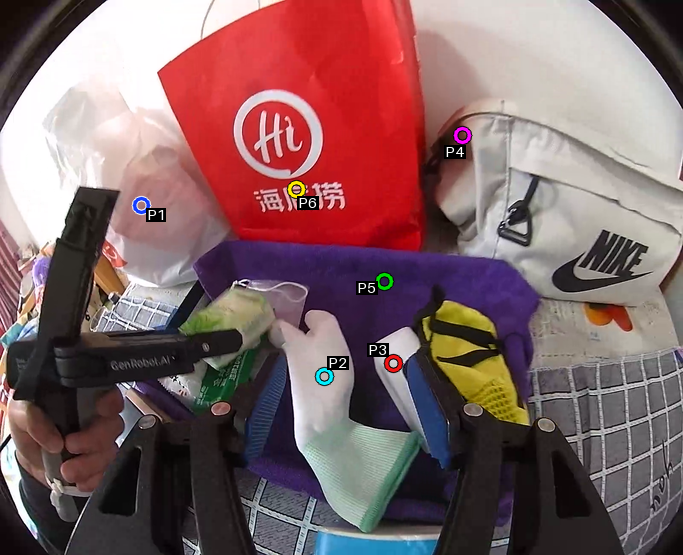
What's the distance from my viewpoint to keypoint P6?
227 mm
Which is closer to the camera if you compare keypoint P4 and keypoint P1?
keypoint P4
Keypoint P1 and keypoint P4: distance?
341 mm
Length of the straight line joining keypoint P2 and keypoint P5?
119 mm
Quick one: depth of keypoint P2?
168 mm
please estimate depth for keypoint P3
157 mm
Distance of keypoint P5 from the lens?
253 mm
